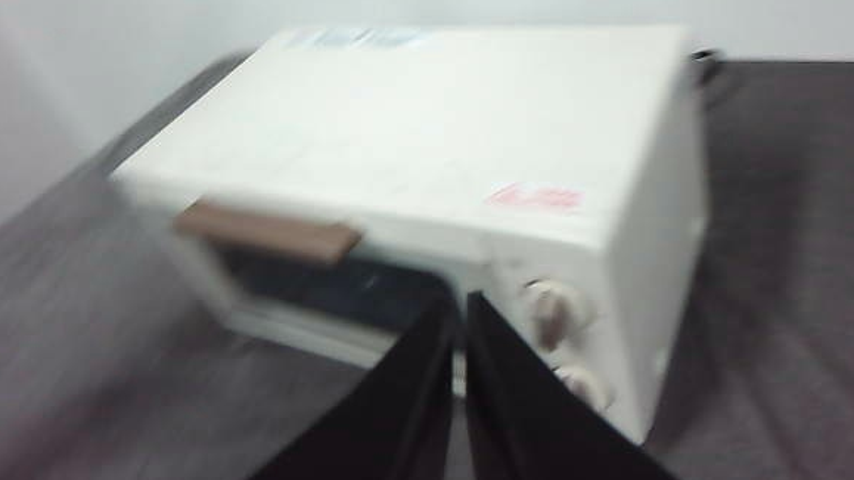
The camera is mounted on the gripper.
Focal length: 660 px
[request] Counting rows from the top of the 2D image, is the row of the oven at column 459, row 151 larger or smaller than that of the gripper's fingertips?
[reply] The row number is smaller for the oven at column 459, row 151.
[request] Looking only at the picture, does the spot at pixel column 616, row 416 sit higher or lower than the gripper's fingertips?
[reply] The spot at pixel column 616, row 416 is lower in the picture.
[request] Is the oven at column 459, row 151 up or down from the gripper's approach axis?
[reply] It's down.
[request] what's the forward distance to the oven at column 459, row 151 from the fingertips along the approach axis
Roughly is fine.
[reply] Something like 26cm.
